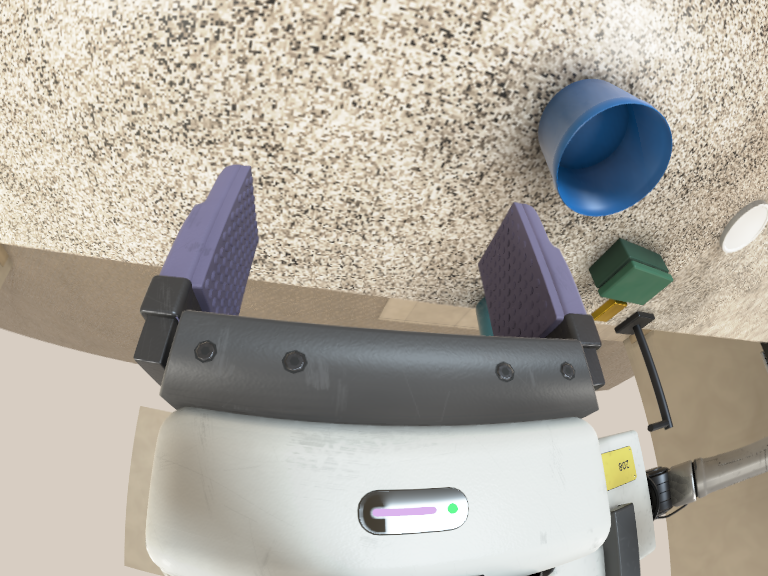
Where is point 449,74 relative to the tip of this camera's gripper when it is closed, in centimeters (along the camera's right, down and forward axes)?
(4.4, -11.1, 6.1)

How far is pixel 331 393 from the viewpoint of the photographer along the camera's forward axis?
2.36 inches

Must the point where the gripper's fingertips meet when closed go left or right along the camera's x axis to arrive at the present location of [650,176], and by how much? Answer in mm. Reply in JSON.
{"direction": "right", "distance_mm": 205}

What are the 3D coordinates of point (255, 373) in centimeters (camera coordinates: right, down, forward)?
(-2.4, 1.6, 5.9)

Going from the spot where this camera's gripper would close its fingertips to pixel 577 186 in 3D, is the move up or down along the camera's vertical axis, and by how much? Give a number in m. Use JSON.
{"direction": "up", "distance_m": 0.055}

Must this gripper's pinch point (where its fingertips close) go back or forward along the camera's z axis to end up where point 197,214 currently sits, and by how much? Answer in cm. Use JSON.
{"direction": "back", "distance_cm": 4.1}

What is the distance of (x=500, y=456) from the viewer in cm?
5.7

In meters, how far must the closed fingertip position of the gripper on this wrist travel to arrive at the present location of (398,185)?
0.148

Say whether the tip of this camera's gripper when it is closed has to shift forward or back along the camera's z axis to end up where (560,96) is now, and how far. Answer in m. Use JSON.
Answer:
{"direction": "forward", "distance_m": 0.060}

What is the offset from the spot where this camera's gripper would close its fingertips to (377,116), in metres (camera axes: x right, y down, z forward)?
(-0.003, -0.090, 0.086)

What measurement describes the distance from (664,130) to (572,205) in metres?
0.093

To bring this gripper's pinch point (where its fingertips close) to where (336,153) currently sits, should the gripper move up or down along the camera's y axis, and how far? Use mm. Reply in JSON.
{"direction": "up", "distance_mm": 72}

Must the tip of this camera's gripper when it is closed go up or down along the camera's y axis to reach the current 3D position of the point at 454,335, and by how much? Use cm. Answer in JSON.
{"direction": "down", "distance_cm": 3.7}

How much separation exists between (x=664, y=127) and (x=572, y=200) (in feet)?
0.303

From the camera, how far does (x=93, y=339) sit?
251.4cm

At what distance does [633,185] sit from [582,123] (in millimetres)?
96

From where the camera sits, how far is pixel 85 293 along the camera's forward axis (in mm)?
1903

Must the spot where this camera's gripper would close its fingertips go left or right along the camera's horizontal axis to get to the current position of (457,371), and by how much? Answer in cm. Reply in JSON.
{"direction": "right", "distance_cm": 1.6}

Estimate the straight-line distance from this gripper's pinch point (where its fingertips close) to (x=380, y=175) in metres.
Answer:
0.142

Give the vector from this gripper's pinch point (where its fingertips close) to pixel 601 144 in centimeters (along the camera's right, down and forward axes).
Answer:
(17.8, -9.0, 9.6)
